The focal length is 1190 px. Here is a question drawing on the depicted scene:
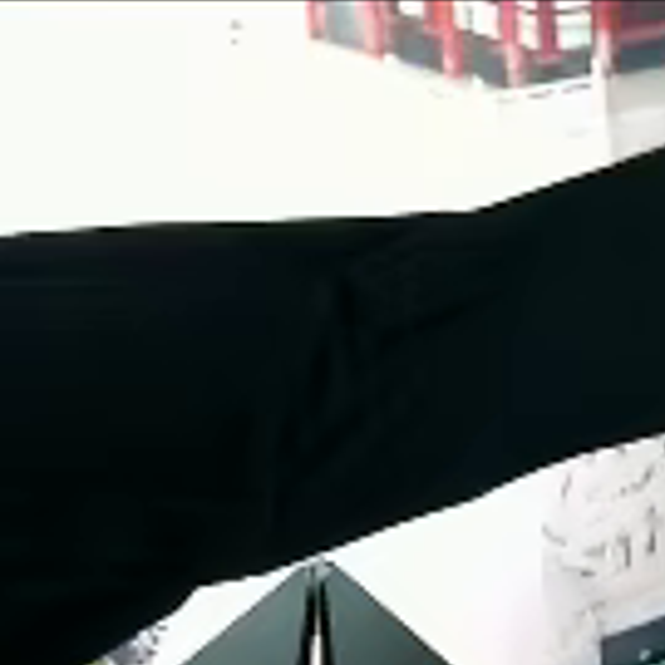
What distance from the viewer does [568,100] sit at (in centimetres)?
43.3

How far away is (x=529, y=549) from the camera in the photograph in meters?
0.456

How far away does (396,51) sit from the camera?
40.8 cm

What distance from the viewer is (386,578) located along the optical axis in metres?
0.438

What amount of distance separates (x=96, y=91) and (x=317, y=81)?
73mm

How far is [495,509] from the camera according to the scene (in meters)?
0.448

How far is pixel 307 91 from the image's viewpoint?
399 millimetres

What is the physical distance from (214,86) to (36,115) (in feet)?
0.188

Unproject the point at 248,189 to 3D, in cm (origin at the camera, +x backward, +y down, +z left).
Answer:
(-39.6, -4.7, 2.8)

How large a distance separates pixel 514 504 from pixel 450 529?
2.7 cm

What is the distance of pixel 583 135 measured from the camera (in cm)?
43.7

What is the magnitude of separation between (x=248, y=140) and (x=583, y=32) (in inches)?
5.14

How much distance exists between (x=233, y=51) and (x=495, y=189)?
10.5 centimetres

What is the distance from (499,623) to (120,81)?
24.7cm

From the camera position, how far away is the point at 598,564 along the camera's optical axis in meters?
0.469

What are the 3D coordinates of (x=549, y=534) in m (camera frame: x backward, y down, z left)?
(-0.458, 0.079, -0.084)

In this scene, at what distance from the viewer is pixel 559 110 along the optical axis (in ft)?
1.417

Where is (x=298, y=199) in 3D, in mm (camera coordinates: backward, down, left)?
(-403, -44, 12)
